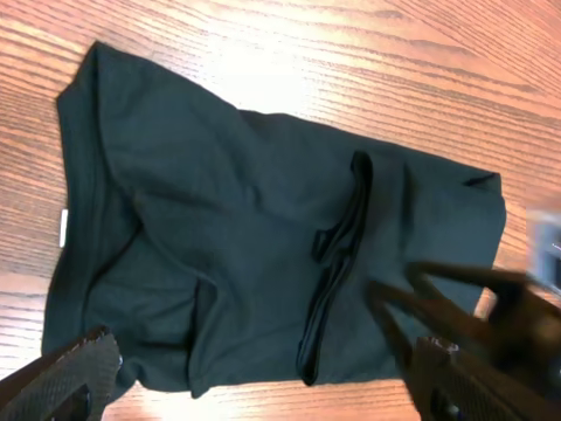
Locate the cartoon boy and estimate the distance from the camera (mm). There isn't a cartoon boy in this view.
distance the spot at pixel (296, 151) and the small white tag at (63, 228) around 184 mm
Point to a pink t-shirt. No pink t-shirt in view, so I can't say.
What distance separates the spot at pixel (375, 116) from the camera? around 341 mm
